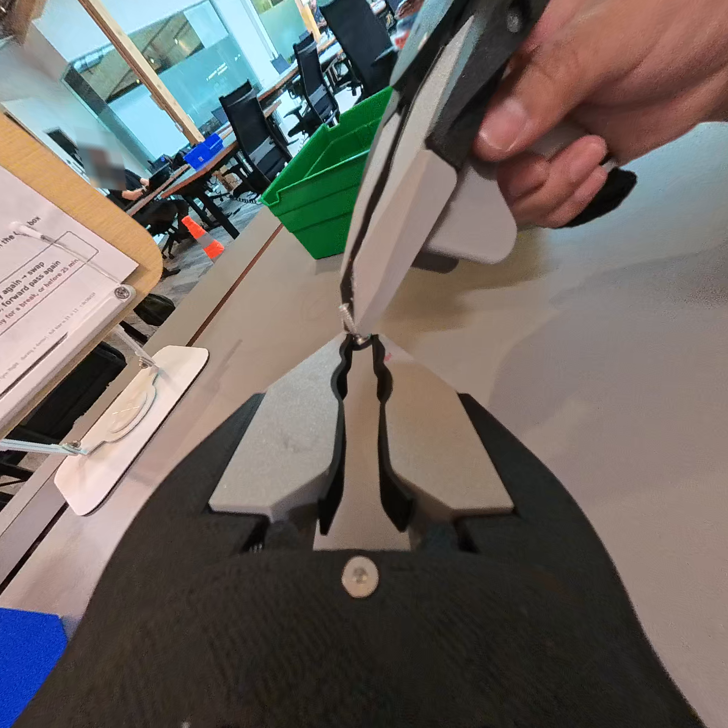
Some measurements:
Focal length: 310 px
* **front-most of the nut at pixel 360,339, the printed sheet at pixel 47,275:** the nut
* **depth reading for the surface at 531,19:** 8.3 centimeters
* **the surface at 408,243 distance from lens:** 10.6 centimeters
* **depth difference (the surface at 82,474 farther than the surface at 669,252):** 17.7 centimeters
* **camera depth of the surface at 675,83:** 11.5 centimeters
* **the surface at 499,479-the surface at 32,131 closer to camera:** the surface at 499,479
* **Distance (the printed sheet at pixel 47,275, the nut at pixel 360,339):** 33.4 centimeters
